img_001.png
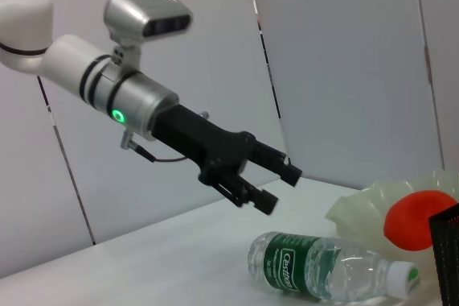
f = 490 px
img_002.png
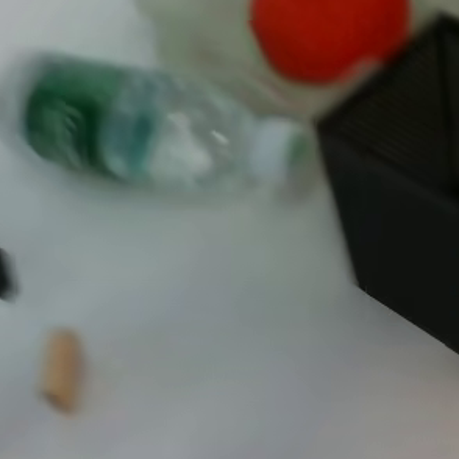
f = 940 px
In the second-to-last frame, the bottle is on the right.
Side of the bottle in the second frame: left.
